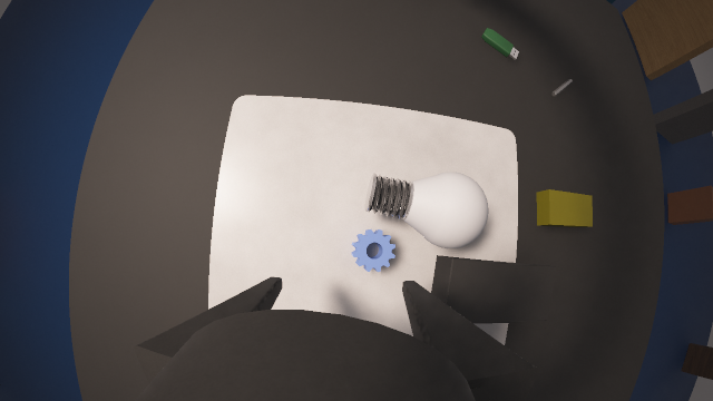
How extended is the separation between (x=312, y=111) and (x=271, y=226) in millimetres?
93

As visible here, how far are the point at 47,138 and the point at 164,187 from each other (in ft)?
4.910

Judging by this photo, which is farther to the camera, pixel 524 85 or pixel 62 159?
pixel 62 159

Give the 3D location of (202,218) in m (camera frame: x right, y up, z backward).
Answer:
(-0.119, -0.014, -0.194)

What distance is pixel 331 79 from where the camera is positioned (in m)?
0.216

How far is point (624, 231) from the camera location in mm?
233

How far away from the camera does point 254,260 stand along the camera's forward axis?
0.193m

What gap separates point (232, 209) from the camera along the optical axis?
19.5 cm

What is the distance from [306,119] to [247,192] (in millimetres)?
71

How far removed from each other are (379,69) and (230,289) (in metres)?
0.213

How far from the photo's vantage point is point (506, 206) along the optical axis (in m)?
0.216

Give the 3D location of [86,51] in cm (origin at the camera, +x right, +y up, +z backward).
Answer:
(-138.8, 76.4, -81.5)

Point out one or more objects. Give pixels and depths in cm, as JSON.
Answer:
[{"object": "bulb", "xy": [433, 206], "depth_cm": 16.4}, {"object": "plug", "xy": [499, 43], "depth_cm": 23.0}, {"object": "block", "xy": [564, 209], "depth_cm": 20.5}, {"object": "gear", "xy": [383, 250], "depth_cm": 18.6}, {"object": "box", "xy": [494, 289], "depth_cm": 17.6}]

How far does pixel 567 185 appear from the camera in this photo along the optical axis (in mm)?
228

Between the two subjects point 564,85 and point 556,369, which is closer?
point 556,369

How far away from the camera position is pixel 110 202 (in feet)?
0.610

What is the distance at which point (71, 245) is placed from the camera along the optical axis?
175mm

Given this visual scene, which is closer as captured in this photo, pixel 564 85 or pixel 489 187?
pixel 489 187
